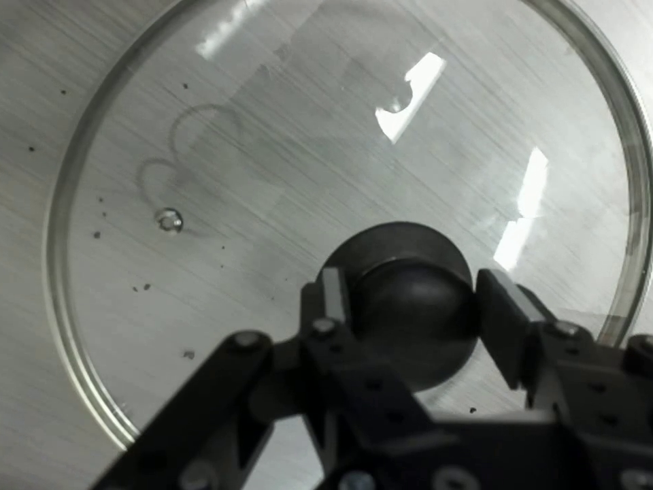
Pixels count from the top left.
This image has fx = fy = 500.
Point 279,60 closer than 100 millimetres to the lens?
[1] No [2] Yes
[1]
How much distance separates the camera from point 38,369?
[1] 270 millimetres [2] 556 millimetres [3] 1146 millimetres [4] 2361 millimetres
[1]
Of point 161,284 and point 488,399, which lies nearer to the camera?
[1] point 161,284 [2] point 488,399
[1]
Compute the depth of point 141,288 in camera coordinates.
[1] 438 millimetres [2] 264 millimetres
[2]
I want to know how far point 488,399 is from point 442,124.
[1] 186 millimetres [2] 118 millimetres
[1]
